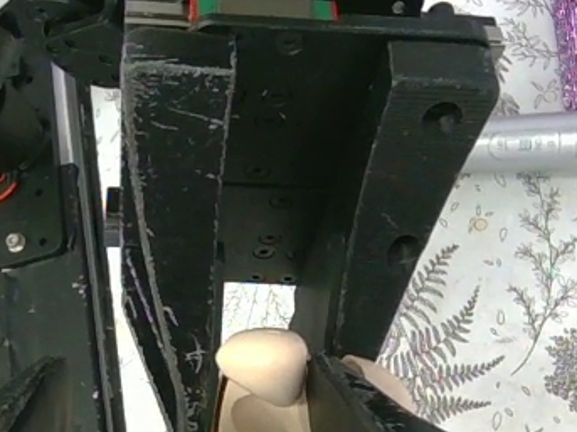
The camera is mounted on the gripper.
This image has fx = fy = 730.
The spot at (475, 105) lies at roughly 149 mm from the camera.
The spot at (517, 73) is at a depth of 495 mm.
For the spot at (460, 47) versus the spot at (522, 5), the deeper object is the spot at (522, 5).
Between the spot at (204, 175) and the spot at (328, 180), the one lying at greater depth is the spot at (328, 180).
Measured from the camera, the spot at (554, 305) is 435 mm away.
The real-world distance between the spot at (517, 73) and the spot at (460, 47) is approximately 366 mm.
